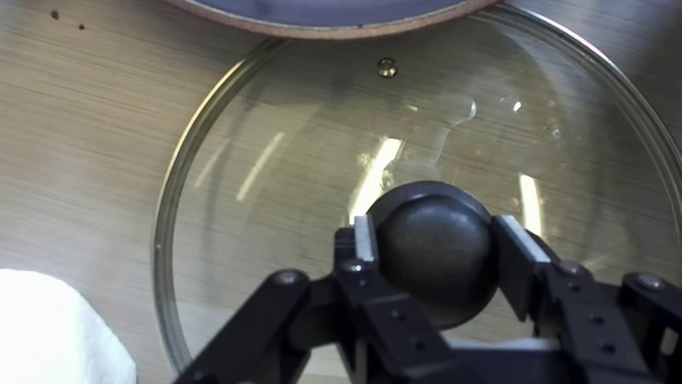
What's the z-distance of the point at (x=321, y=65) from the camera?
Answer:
0.226 metres
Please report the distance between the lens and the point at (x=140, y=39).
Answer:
0.237 metres
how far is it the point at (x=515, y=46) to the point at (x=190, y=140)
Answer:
0.163 metres
